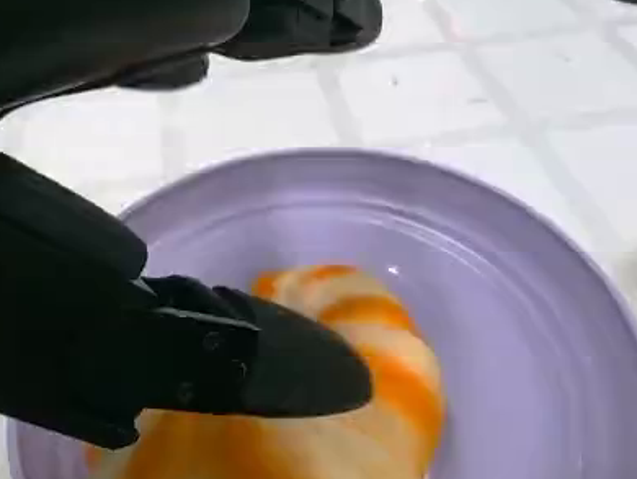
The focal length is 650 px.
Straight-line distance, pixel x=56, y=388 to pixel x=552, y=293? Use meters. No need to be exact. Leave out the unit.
0.19
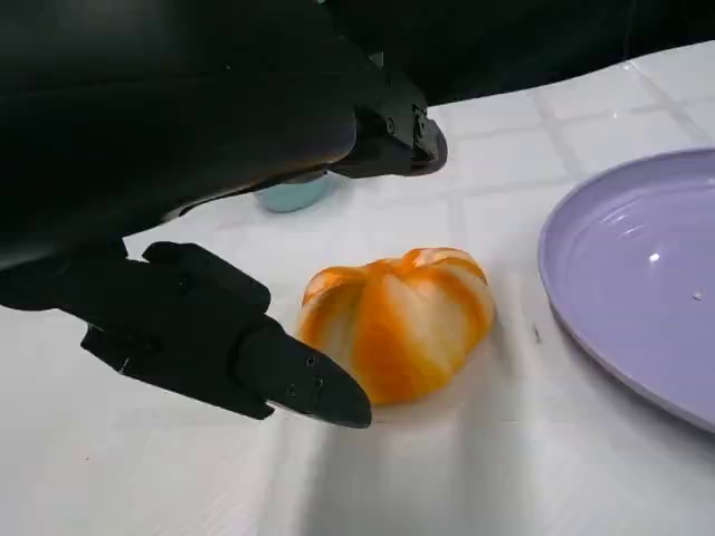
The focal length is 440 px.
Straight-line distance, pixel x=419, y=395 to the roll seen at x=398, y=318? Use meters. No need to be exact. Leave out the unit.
0.04
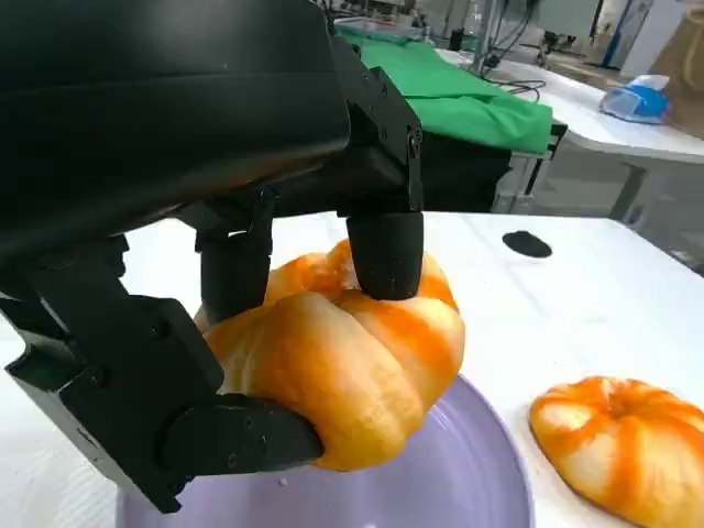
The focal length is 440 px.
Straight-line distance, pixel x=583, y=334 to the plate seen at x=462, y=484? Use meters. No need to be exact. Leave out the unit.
0.21
